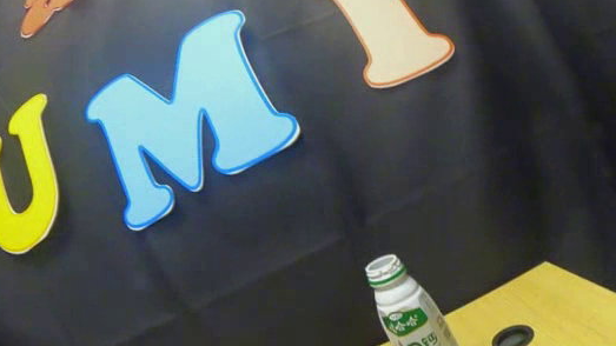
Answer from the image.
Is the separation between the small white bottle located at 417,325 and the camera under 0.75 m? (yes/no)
yes

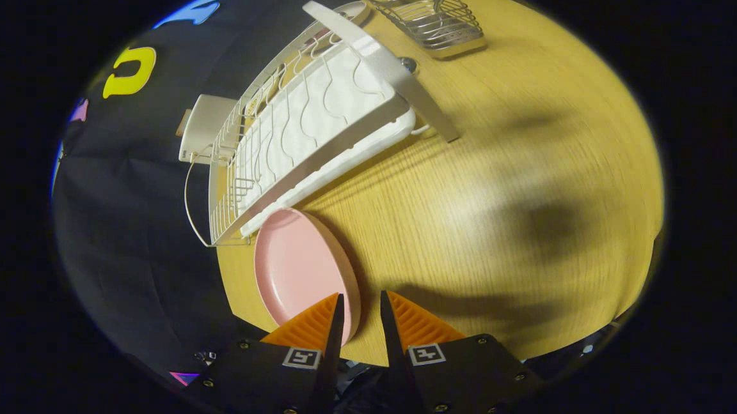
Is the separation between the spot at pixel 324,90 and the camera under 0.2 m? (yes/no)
no

